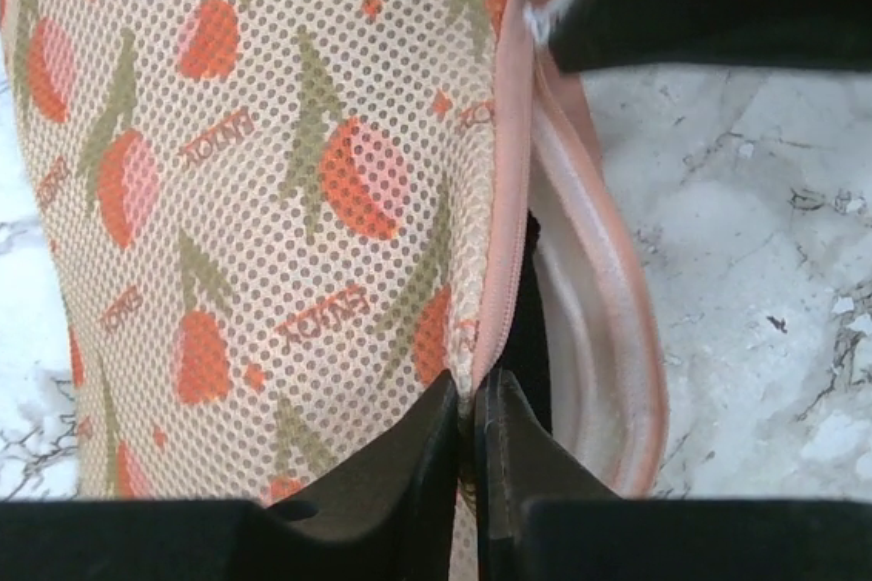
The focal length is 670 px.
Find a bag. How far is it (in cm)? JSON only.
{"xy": [304, 125], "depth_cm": 16.0}
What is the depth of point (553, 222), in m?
0.17
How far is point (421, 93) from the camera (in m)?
0.16
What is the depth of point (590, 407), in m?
0.18
